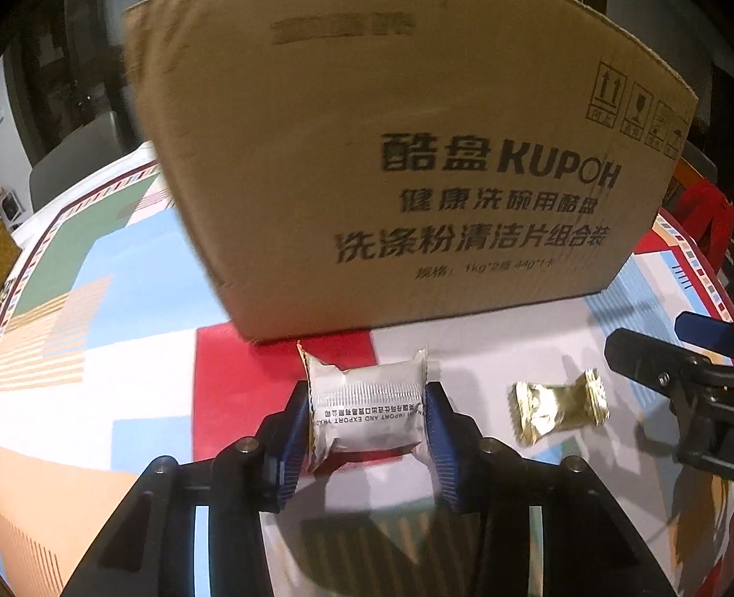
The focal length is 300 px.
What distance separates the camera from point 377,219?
95 mm

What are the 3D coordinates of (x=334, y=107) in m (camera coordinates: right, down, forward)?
(-0.008, -0.048, 0.064)

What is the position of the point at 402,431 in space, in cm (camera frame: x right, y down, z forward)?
(1.3, 4.8, 10.0)

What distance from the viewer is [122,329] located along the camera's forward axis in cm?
15.1

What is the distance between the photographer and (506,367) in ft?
0.446

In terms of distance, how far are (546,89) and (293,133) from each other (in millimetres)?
75

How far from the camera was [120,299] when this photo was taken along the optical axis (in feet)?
0.548

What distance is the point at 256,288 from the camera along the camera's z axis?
0.360ft

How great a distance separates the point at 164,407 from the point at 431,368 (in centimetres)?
13.9

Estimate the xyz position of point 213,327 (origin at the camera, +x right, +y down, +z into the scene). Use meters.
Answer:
(-0.087, 0.016, 0.152)

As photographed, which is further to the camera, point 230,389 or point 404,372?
point 230,389

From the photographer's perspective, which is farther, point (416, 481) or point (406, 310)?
point (406, 310)

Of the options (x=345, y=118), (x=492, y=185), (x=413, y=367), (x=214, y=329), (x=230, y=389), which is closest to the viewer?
(x=345, y=118)

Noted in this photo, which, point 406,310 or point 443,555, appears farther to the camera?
point 406,310

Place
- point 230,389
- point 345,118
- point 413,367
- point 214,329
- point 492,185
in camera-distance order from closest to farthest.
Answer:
1. point 345,118
2. point 492,185
3. point 413,367
4. point 230,389
5. point 214,329

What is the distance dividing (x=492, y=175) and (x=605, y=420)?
13.8cm

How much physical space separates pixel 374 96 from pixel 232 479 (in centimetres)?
10.1

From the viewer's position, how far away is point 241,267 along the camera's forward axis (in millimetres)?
100

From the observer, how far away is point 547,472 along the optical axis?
6.1cm

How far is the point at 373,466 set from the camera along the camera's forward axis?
11.0 cm

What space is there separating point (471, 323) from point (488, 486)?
10.2 cm

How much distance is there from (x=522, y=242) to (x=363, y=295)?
7.1 centimetres

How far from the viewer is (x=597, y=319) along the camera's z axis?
15.2 centimetres
